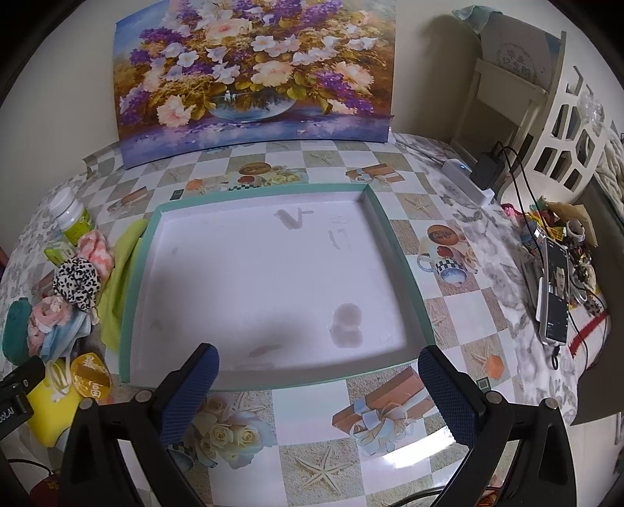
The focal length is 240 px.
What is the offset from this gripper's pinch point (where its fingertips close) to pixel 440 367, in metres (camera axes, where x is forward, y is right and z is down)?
(-0.047, 0.049, 0.001)

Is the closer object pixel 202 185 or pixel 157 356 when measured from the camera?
pixel 157 356

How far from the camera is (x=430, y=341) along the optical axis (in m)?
0.194

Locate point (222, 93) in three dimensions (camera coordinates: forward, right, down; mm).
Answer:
(326, -174, -340)

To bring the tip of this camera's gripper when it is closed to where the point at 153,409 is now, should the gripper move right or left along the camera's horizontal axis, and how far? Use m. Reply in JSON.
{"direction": "left", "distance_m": 0.055}

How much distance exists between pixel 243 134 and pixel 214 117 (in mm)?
71

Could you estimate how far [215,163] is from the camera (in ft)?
1.196

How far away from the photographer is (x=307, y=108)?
0.376 metres

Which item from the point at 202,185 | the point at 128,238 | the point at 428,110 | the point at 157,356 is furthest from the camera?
the point at 428,110

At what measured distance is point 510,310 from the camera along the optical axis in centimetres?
24.0

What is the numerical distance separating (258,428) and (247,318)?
10.3 cm

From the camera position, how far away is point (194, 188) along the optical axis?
32.5cm

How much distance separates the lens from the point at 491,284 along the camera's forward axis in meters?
0.262

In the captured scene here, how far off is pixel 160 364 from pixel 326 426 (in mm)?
165

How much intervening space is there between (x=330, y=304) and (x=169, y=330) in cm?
16.6

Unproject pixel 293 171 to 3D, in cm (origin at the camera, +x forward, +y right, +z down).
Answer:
(35.3, -3.7, -16.4)

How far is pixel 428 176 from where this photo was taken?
1.260ft

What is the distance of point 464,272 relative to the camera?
0.269 meters

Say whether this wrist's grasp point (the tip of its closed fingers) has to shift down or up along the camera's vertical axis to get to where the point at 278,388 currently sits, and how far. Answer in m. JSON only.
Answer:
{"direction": "down", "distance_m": 0.061}

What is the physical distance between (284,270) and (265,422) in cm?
15.1

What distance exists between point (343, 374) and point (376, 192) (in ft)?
0.866

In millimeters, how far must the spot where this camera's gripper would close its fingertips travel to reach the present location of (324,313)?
98

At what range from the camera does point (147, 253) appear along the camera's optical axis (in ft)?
0.766

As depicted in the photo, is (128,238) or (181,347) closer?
(181,347)

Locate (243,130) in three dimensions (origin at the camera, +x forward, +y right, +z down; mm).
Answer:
(386, -139, -278)

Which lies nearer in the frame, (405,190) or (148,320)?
(148,320)

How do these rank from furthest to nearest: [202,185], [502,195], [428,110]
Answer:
[428,110], [502,195], [202,185]
